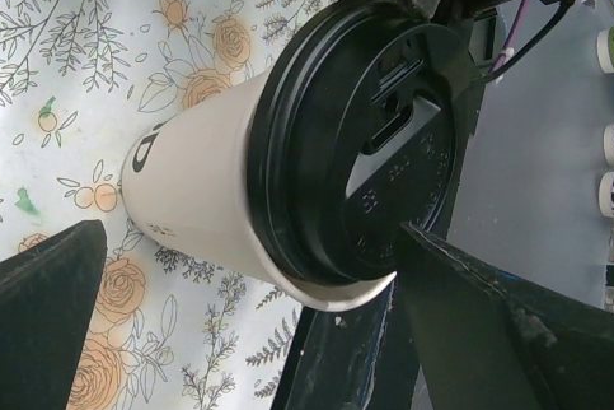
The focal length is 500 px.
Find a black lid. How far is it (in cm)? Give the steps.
Position in the image: (354, 144)
Endpoints: (331, 283), (374, 0)
Apparent span = sqrt((374 - 331)**2 + (283 - 0)**2) = 286 px
Actual span ~ 8.1 cm
Depth = focal length * actual span / apparent span = 500 * 8.1 / 286 = 14.2 cm
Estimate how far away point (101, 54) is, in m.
0.233
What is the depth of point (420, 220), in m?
0.167
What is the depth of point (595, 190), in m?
0.651
